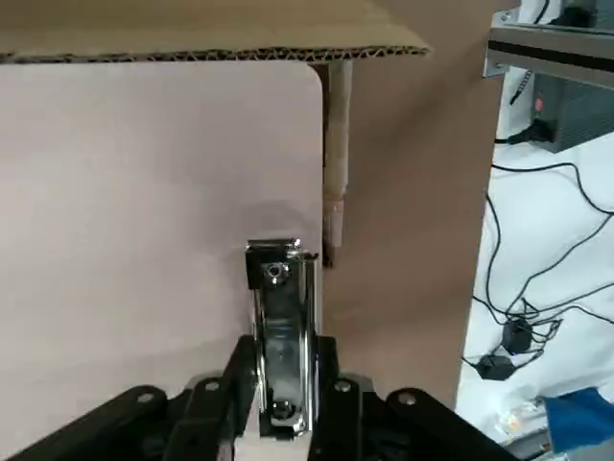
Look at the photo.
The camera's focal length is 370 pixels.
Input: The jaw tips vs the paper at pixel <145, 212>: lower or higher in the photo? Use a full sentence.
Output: In the photo, the jaw tips appear lower than the paper at pixel <145, 212>.
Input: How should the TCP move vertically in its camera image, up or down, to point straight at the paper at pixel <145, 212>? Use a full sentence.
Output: In the wrist camera frame, the gripper points at the paper at pixel <145, 212> by going up.
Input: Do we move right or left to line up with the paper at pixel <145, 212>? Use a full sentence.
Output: The side of the gripper that the paper at pixel <145, 212> is on is the left.
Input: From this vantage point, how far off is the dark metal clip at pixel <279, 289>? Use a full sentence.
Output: The depth of the dark metal clip at pixel <279, 289> is 13.9 centimetres.
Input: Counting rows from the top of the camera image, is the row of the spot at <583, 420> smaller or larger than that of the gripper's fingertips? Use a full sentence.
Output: The row number is larger for the spot at <583, 420>.
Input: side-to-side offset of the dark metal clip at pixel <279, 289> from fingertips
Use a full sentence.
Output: Relative to the jaws, the side-to-side position of the dark metal clip at pixel <279, 289> is 0.2 centimetres left.
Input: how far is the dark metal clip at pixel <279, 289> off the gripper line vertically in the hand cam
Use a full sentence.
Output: Viewed through the wrist-mounted camera, the dark metal clip at pixel <279, 289> is displaced vertically from the gripper's boresight by 3.3 centimetres up.
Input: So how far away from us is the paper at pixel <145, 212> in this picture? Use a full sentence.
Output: Along the camera's viewing axis, the paper at pixel <145, 212> is 14.3 centimetres out.
